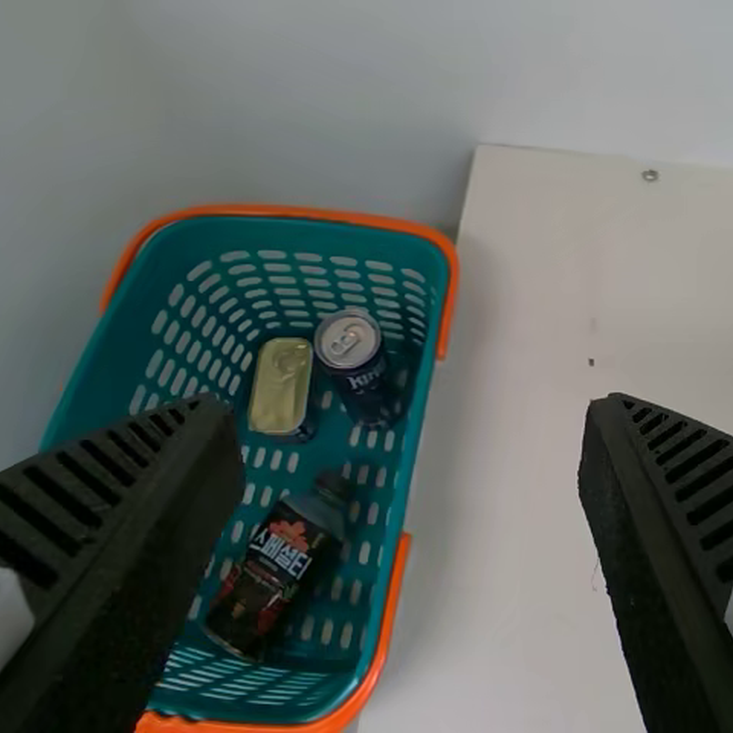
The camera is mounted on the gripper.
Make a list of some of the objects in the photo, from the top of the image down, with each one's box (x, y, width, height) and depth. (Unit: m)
1. teal plastic basket: [43, 208, 414, 522], 0.542 m
2. dark blue can: [315, 308, 79, 118], 0.485 m
3. dark plastic bottle: [203, 470, 148, 191], 0.501 m

